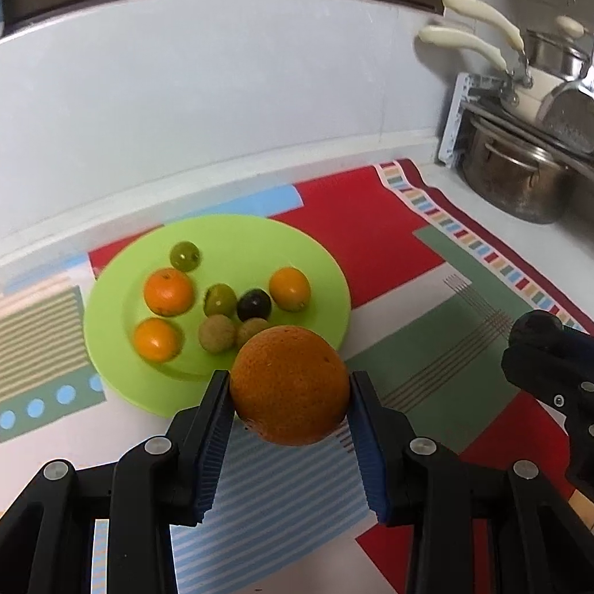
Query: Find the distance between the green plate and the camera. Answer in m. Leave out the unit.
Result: 0.331
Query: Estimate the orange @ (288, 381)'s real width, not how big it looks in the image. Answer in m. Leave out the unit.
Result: 0.037
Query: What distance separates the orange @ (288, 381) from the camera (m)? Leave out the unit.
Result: 0.094
